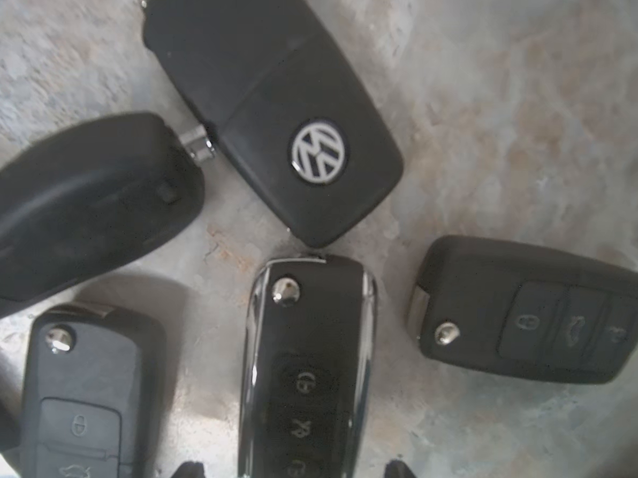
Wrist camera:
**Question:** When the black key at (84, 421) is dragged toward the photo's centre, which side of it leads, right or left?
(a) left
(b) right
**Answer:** (b) right

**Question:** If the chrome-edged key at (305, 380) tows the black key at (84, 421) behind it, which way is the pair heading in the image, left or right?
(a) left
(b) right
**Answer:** (b) right

